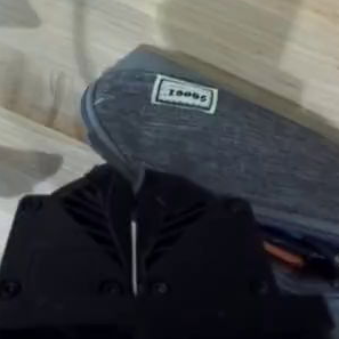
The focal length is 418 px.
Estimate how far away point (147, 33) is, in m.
0.275
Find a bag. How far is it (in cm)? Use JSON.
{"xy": [275, 161], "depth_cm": 22.7}
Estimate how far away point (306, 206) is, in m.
0.219
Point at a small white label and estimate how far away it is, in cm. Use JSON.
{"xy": [184, 95], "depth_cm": 24.1}
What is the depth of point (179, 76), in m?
0.257
